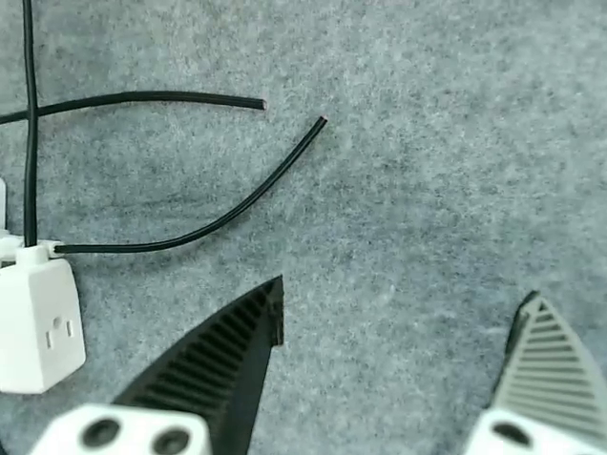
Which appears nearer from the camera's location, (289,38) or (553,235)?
(553,235)

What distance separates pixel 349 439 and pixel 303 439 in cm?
1.8

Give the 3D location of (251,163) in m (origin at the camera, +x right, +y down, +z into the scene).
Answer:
(-0.021, -0.026, 0.177)

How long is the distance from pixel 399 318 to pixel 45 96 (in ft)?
0.600

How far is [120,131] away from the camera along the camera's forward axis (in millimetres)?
189

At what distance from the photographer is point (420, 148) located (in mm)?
163

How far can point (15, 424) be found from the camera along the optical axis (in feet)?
0.642

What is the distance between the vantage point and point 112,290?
0.188 m

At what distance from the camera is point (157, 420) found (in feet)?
0.246

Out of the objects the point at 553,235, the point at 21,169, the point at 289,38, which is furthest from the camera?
the point at 21,169

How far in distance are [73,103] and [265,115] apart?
85 mm

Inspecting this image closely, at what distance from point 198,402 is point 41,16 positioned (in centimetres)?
20.1

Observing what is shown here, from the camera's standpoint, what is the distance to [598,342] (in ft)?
0.495

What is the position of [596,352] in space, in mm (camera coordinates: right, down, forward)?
(103, 44, 151)

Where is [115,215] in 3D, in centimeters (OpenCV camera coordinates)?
(-8.2, -0.5, 18.8)

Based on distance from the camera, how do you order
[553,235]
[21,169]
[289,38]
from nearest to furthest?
[553,235] → [289,38] → [21,169]

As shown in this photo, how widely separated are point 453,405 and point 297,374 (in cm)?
5.9

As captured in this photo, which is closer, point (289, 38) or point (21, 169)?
point (289, 38)

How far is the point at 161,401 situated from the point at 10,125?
17.9 cm

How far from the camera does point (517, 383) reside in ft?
0.262

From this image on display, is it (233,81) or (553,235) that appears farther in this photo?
(233,81)

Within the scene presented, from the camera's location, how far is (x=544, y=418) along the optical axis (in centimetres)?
7.3

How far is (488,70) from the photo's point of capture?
0.159m
